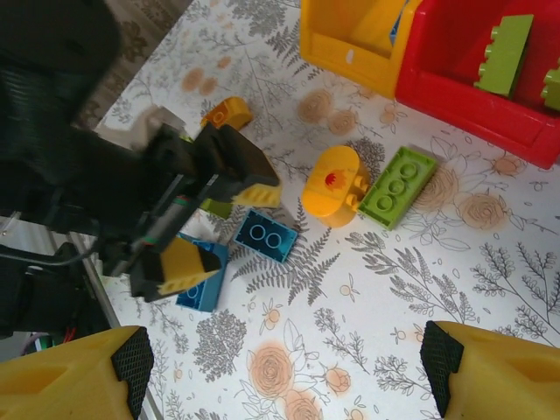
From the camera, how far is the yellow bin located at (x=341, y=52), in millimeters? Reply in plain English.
The depth is 303mm.

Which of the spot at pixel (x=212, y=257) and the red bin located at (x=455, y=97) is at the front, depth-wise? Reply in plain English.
That's the red bin located at (x=455, y=97).

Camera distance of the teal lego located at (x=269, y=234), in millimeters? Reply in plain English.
Maybe 303mm.

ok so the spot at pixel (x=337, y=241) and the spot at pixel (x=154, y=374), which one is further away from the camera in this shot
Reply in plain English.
The spot at pixel (x=154, y=374).

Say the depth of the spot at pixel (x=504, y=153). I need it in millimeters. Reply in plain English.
248mm from the camera.

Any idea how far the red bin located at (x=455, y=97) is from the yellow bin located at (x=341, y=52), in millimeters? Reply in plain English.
My estimate is 113mm.

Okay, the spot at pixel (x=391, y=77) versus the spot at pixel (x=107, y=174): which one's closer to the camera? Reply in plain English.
The spot at pixel (x=107, y=174), it seems.

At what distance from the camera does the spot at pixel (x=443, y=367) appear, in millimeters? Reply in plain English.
83mm from the camera.

